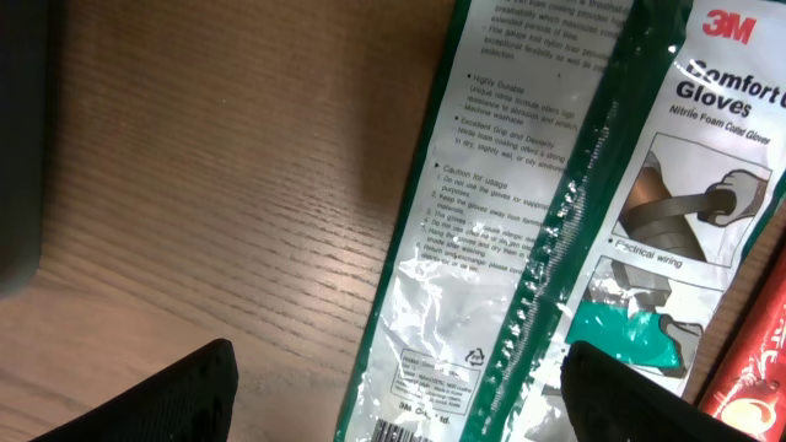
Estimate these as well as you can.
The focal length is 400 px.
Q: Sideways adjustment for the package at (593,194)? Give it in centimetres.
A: right 7.4 cm
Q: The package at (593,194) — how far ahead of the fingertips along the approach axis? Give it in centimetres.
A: 6.6 cm
